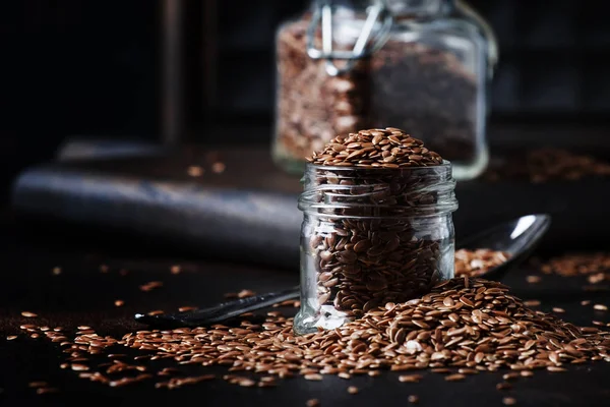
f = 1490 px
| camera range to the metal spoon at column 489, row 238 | 51 cm |
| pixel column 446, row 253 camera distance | 44 cm |
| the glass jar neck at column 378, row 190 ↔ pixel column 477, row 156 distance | 18 cm |
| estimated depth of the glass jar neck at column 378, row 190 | 42 cm |
